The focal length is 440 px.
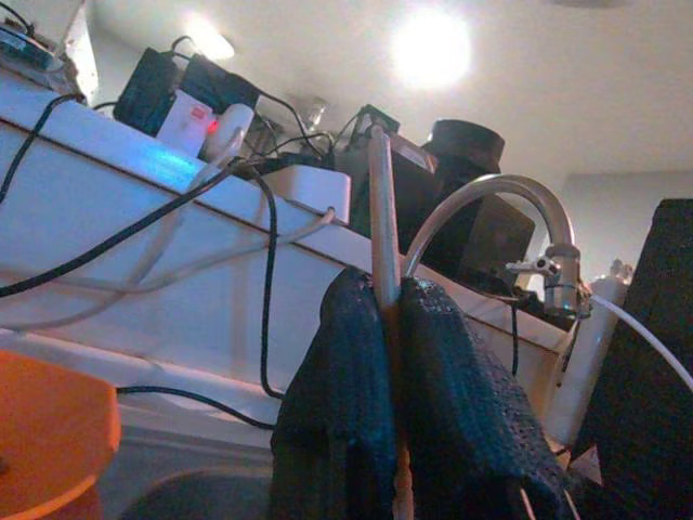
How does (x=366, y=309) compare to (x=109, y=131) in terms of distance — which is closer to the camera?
(x=366, y=309)

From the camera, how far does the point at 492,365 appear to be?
66 mm

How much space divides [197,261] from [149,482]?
19.9 cm

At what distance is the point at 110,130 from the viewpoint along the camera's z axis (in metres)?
0.36

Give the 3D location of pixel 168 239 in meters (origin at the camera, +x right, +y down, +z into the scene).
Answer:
(-0.176, -0.024, 0.414)

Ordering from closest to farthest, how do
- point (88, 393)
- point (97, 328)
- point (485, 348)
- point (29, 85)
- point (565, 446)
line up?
point (485, 348) → point (88, 393) → point (29, 85) → point (97, 328) → point (565, 446)

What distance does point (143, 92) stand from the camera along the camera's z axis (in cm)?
43.1

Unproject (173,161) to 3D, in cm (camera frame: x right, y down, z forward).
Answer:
(-16.1, -9.3, 38.8)

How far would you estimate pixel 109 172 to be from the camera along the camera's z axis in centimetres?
37.9

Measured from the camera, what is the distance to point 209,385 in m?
0.45

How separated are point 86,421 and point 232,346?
0.21m

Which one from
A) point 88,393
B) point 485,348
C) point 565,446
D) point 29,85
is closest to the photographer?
point 485,348

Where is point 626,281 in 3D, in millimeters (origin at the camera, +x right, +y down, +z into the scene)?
(382, 22, 597)

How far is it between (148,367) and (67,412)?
6.35 inches

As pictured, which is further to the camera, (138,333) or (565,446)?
(565,446)

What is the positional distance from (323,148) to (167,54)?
18.7 cm

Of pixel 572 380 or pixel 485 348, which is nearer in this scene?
pixel 485 348

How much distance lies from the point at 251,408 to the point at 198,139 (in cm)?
29.1

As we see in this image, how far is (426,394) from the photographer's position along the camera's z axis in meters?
0.07

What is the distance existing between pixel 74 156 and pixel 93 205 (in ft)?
0.14

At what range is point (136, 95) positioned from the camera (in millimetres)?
429

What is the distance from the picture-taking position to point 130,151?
0.37 meters

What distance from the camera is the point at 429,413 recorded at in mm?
63
